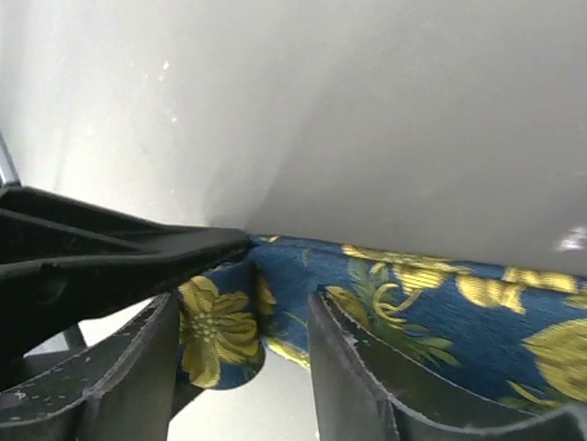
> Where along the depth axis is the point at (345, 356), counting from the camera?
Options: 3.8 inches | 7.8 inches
3.8 inches
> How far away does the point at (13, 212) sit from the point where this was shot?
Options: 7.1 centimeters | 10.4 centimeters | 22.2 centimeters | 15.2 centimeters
15.2 centimeters
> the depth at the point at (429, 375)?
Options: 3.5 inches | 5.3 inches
3.5 inches
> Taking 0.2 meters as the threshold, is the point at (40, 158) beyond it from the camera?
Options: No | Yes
Yes
